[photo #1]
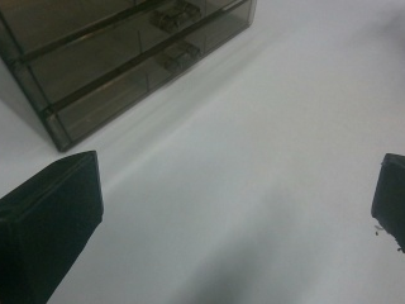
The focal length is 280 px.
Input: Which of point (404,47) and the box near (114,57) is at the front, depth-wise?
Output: The box near (114,57) sits closer.
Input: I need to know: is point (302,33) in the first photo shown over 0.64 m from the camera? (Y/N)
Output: N
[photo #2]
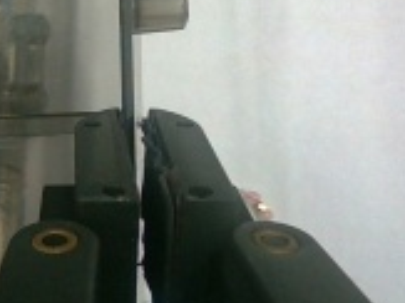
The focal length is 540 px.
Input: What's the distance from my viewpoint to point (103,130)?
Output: 0.105 m or so.
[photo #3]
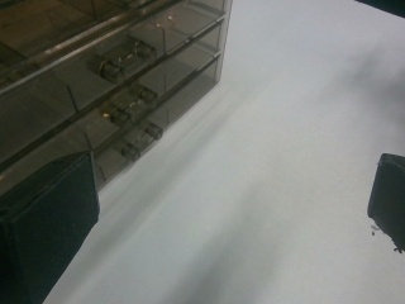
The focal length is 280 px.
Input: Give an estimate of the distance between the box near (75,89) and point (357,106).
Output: Just about 0.272 m.
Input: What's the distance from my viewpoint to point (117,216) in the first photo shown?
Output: It's about 0.168 m away.
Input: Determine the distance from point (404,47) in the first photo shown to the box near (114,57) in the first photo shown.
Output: ~0.313 m
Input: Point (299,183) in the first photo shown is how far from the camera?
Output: Roughly 0.190 m from the viewpoint.
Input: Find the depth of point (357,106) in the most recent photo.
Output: 0.286 m from the camera.
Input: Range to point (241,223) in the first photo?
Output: The camera is 0.170 m from point (241,223) in the first photo.
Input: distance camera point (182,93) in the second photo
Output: 0.199 m, roughly.
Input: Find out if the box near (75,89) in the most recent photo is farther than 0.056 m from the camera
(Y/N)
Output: Y
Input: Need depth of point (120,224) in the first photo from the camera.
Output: The depth is 0.165 m.
